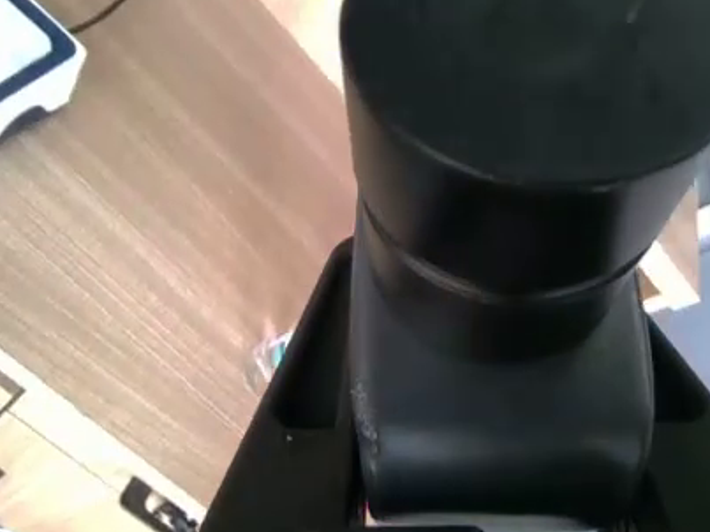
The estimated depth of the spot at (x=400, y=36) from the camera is 52 millimetres.
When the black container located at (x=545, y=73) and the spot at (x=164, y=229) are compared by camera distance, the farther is the spot at (x=164, y=229).
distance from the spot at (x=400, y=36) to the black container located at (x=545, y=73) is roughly 13 millimetres
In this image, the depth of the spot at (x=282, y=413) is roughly 87 millimetres.
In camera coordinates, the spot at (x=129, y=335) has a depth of 468 millimetres.
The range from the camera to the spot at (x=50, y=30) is 441 millimetres.
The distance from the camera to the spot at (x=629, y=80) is 48 millimetres.
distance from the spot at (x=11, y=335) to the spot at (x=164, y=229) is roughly 146 millimetres
